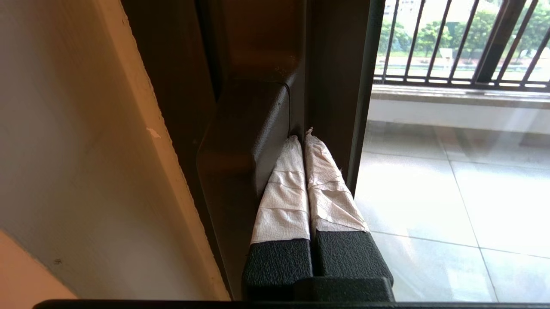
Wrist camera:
the spot at x=485, y=265 z distance from camera: 1.2 m
estimated depth of the spot at x=377, y=213: 1.4 m
less depth (the spot at x=419, y=289 vs the spot at x=443, y=214): the spot at x=419, y=289
the spot at x=507, y=273 range from camera: 1.1 m
spatial distance the spot at x=507, y=273 to the spot at x=443, y=214: 0.3 m
the spot at x=386, y=199 → the spot at x=421, y=229 length: 0.2 m
